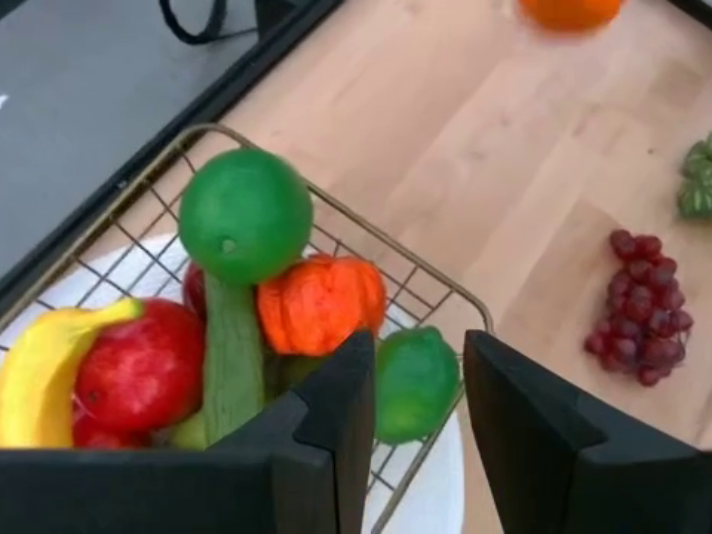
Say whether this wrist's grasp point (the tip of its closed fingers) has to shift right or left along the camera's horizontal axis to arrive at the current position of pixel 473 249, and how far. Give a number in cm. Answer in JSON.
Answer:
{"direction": "right", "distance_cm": 8.9}

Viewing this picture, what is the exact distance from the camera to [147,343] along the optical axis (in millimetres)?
272

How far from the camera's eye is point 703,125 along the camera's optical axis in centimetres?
48.4

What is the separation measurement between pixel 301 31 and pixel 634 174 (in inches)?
13.73

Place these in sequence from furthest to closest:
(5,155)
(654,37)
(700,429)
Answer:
1. (5,155)
2. (654,37)
3. (700,429)

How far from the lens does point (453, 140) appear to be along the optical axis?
44.9 centimetres

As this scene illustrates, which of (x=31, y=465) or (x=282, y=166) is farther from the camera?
(x=282, y=166)

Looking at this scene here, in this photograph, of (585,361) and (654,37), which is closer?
(585,361)

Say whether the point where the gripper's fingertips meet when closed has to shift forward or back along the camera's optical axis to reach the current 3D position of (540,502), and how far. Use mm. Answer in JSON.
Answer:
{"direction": "back", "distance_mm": 42}

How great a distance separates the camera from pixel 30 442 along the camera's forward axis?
0.25 meters

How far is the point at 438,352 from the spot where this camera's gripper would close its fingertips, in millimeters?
137

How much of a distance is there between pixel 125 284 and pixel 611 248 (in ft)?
1.37

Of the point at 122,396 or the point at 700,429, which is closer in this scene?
the point at 122,396

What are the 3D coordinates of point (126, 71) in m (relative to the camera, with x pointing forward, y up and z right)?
(1.394, 0.557, -0.654)

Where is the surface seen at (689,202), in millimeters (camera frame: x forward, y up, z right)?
(437, 61, 313)

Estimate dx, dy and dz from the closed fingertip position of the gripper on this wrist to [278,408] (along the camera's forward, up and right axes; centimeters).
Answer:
(-4.0, 0.0, -2.6)

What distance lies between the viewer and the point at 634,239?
16.17 inches

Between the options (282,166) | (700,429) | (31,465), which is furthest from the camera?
(700,429)

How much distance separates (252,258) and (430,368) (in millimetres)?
102

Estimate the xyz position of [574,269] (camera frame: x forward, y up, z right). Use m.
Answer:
(0.424, -0.002, 0.197)

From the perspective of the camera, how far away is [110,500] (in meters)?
0.04

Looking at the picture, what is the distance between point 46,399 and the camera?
24.9 cm

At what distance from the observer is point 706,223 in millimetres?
451

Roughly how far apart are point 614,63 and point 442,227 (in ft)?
0.91

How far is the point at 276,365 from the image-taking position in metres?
0.31

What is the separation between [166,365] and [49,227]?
1.21 m

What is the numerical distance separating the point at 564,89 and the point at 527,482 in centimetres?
49.6
